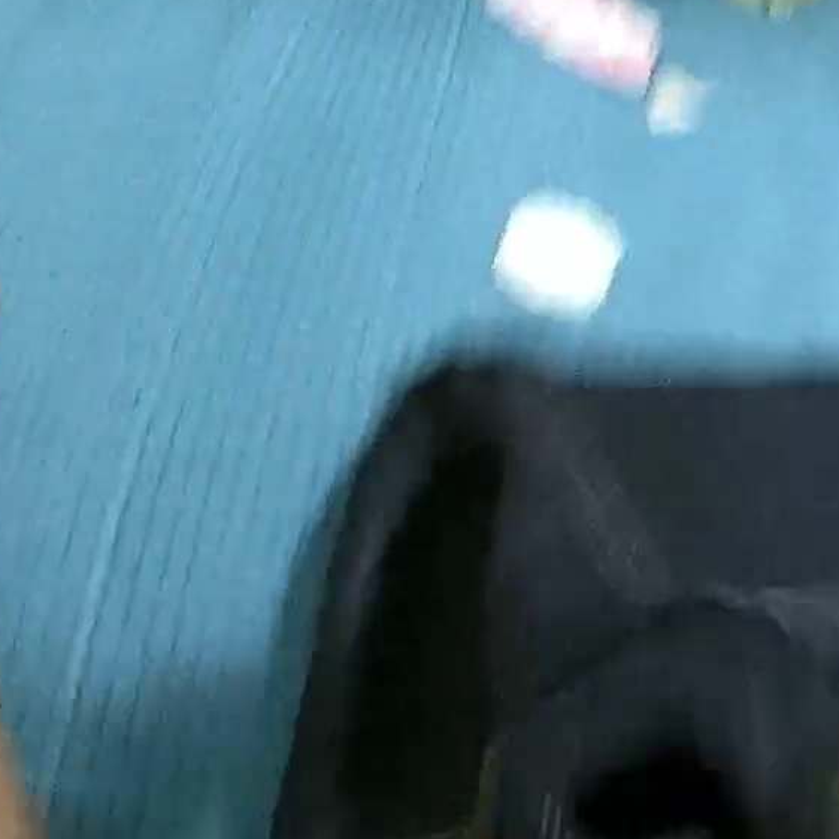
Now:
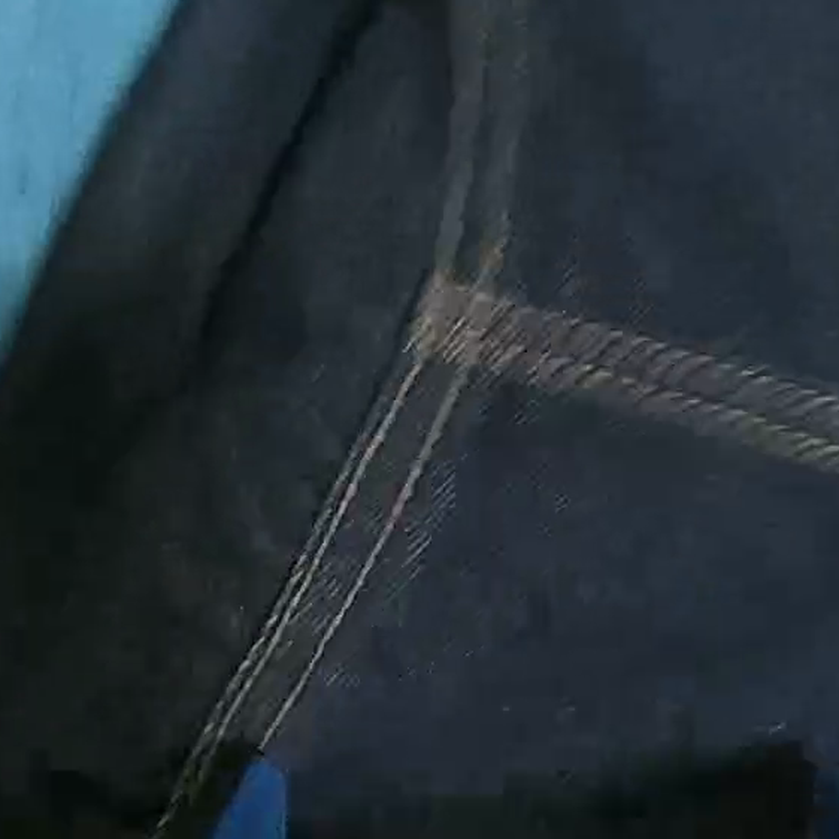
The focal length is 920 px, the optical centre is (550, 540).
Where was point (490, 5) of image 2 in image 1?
[536, 681]
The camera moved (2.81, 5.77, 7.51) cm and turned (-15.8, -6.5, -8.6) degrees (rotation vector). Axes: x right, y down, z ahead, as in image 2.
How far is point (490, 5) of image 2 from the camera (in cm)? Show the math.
Match in image 1: (536, 681)
Lens distortion: too large to triangulate
Depth by eye ≈ 12.2 cm
